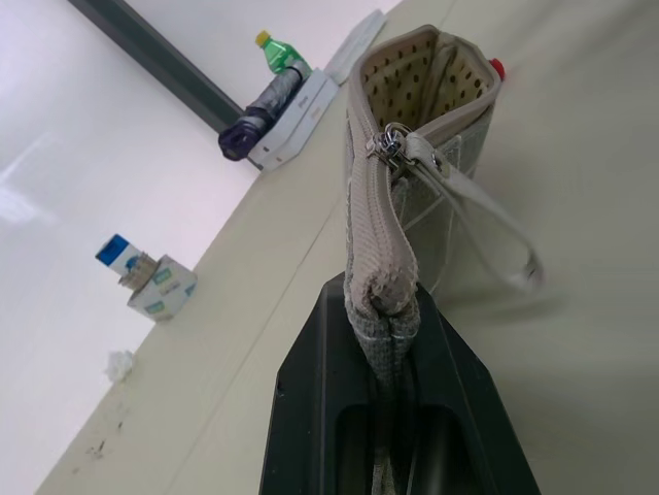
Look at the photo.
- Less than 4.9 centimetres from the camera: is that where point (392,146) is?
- nope
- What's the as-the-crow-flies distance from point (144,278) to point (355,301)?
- roughly 529 millimetres
